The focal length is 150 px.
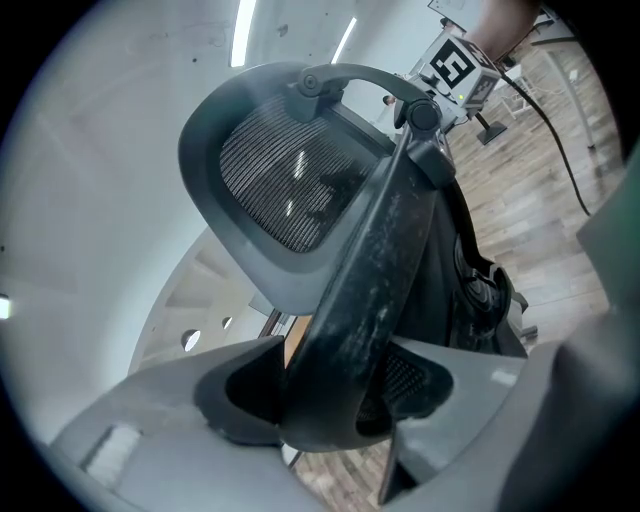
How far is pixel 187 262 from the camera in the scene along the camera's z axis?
1.39m

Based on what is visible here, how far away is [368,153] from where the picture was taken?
0.25 m

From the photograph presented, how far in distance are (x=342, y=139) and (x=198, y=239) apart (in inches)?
73.25

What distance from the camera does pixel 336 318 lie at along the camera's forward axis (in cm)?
9.5

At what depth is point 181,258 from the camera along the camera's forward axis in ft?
4.17

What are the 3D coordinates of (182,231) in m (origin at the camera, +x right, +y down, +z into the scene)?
(-1.594, -0.296, 1.342)

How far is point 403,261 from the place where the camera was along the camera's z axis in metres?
0.11

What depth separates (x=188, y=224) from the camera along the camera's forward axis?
4.549 feet

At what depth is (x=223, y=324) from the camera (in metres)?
4.42

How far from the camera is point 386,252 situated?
4.16 inches

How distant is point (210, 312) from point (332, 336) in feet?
19.82

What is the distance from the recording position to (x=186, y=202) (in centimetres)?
142.2

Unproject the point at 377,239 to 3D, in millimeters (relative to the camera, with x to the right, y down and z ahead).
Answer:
(40, -13, 105)

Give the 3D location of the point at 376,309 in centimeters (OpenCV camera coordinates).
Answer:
(3.8, 3.6, 9.9)
